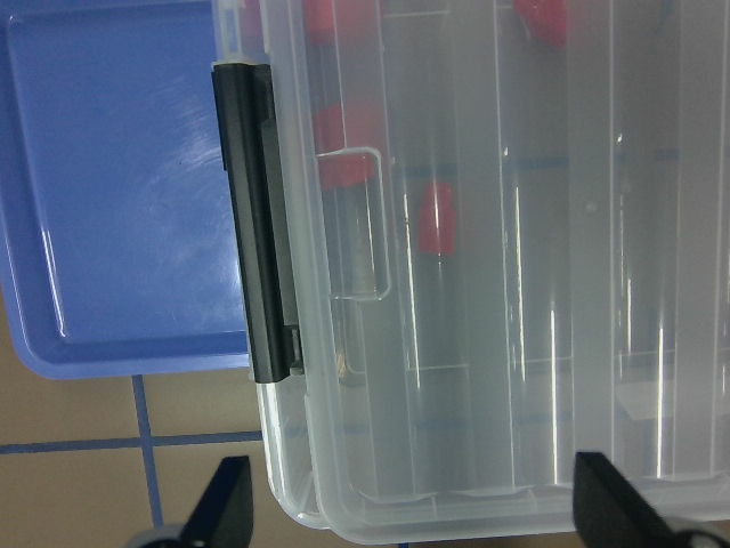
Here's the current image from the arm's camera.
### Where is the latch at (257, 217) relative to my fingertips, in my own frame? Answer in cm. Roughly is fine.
It's 7 cm to the left, 7 cm up and 13 cm forward.

